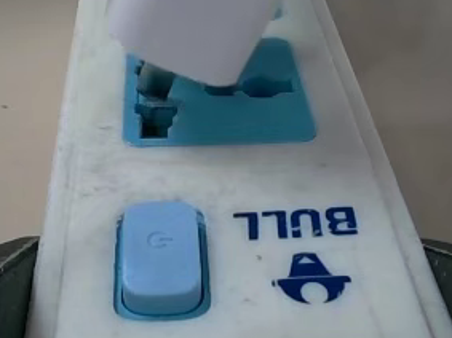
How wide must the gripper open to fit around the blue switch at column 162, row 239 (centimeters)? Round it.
Probably around 1 centimeter.
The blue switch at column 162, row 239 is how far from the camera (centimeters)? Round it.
About 8 centimeters.
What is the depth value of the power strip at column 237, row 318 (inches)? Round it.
Roughly 3 inches from the viewpoint.
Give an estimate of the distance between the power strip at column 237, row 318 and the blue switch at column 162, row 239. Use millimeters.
About 14 millimeters, straight-line.
